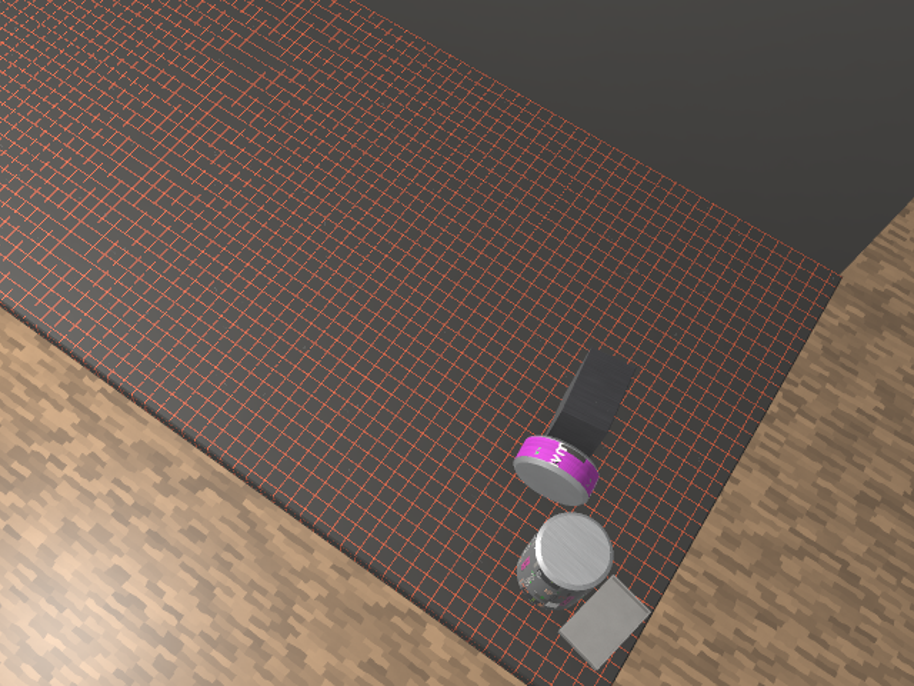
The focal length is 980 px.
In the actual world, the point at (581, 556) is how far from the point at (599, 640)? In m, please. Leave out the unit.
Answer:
0.129
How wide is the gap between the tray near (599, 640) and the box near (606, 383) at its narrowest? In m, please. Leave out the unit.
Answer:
0.113
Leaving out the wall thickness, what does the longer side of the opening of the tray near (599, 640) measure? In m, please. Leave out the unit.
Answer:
0.079
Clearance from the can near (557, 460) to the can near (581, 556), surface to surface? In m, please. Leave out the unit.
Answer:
0.033
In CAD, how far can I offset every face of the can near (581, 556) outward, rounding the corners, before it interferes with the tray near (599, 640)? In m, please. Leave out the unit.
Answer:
0.007
